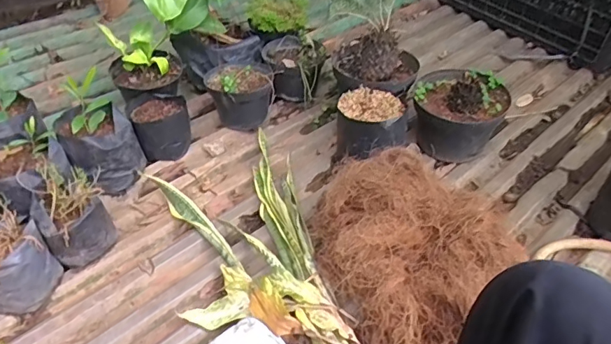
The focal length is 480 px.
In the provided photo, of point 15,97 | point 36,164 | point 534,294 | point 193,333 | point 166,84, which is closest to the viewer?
point 534,294

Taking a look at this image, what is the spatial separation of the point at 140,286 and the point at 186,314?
119 mm

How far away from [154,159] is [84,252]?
0.914ft

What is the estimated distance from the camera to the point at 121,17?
1.588 m

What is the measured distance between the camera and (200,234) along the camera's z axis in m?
0.940

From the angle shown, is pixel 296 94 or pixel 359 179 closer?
pixel 359 179

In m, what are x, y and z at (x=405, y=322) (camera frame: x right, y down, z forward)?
(0.153, 0.232, 0.735)

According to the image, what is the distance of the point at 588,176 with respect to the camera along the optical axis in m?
1.088

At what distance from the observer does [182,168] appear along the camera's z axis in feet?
3.601

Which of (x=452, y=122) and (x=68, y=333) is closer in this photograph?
(x=68, y=333)

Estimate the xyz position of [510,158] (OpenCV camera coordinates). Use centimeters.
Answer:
(50.0, -3.3, 116.5)

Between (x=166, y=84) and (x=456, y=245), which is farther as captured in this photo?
(x=166, y=84)

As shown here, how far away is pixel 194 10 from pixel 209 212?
0.478 meters

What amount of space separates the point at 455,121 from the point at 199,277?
2.020 feet

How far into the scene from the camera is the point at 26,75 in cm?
133.4

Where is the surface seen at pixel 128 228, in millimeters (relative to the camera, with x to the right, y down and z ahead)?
(-362, 115, 977)

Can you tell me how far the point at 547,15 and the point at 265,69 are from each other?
95.5cm

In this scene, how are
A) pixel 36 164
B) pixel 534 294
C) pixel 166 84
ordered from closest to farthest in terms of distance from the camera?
1. pixel 534 294
2. pixel 36 164
3. pixel 166 84

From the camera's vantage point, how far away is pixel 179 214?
0.968 metres

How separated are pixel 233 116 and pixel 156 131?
18.4 cm

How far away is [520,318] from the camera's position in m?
0.364

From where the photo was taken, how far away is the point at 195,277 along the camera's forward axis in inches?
34.34

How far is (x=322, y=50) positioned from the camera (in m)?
1.248
